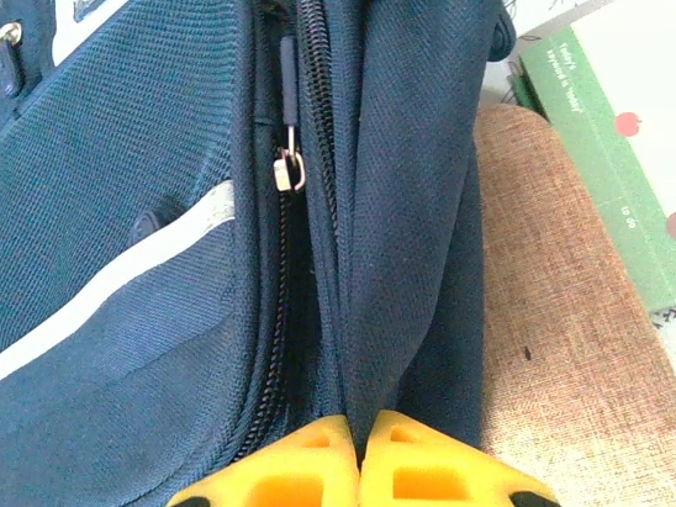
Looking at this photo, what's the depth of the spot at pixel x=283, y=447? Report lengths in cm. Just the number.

7.7

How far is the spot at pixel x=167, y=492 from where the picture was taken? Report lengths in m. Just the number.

0.116

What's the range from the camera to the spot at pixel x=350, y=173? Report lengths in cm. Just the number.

9.6

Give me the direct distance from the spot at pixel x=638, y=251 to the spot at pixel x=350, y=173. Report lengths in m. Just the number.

0.105

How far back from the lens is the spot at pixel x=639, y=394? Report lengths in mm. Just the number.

113

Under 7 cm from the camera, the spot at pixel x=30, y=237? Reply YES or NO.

NO

